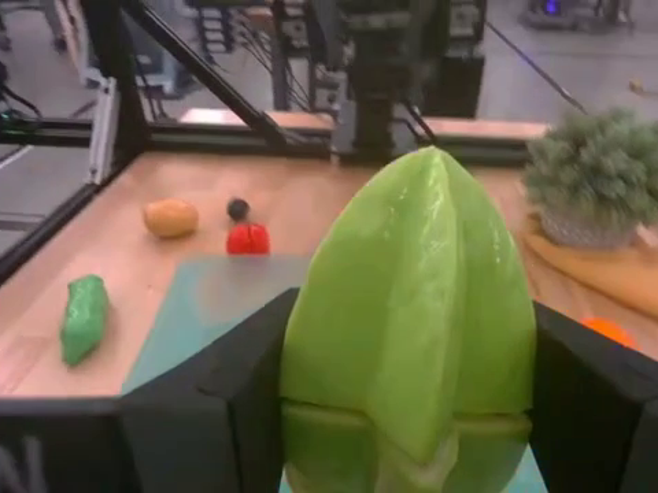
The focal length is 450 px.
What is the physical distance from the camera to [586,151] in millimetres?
395

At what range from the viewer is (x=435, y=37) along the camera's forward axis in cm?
37.4

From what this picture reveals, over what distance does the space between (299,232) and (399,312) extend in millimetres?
431

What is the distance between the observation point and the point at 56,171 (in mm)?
2447

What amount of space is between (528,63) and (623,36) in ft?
3.917

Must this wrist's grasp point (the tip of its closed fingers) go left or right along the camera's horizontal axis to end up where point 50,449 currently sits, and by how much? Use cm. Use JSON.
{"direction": "left", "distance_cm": 3.8}

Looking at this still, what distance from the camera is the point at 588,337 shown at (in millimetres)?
75

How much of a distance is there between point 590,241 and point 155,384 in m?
0.457

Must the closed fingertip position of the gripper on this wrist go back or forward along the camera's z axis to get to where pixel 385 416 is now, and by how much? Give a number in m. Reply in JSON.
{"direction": "back", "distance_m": 0.026}

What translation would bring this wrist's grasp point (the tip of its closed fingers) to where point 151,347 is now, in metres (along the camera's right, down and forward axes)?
(-0.130, 0.047, 0.184)

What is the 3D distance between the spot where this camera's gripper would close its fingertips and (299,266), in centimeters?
25.7

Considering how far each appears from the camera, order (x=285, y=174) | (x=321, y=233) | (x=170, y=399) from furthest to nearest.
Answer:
(x=285, y=174)
(x=321, y=233)
(x=170, y=399)

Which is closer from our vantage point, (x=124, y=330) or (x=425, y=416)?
(x=425, y=416)

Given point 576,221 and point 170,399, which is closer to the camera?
point 170,399

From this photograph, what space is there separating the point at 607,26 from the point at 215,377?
535.0 centimetres

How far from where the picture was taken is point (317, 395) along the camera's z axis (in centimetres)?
8.5

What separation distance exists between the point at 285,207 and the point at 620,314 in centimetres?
37.3

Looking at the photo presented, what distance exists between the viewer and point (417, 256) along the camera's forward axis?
82 millimetres

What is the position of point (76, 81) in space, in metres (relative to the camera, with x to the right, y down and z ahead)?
(-1.802, -1.180, 3.243)

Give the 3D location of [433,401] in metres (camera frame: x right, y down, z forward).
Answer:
(0.018, 0.027, 0.077)

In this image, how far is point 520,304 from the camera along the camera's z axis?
85mm

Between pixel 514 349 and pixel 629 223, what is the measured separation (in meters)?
0.397

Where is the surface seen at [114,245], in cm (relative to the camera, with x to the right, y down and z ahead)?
(-23.1, -0.1, 49.1)

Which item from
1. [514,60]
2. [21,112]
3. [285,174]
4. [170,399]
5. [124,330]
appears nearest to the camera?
[170,399]

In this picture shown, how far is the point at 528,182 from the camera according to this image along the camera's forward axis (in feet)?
1.462

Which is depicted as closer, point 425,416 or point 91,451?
point 91,451

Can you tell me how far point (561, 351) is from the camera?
0.072 m
